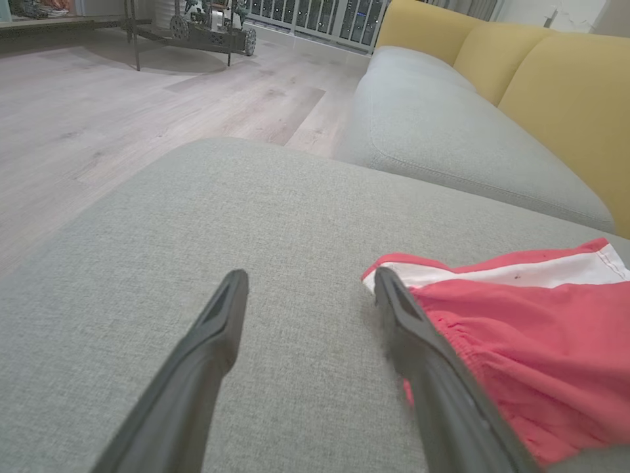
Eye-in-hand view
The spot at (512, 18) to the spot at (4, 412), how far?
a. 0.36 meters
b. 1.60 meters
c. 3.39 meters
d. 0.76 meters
c. 3.39 meters
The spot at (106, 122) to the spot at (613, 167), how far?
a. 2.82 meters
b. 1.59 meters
b. 1.59 meters
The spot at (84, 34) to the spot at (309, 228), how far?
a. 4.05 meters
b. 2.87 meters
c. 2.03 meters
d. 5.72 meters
b. 2.87 meters
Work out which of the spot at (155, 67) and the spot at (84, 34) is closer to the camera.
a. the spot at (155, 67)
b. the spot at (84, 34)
a. the spot at (155, 67)
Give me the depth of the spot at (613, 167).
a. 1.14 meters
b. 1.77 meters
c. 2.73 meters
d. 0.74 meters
d. 0.74 meters
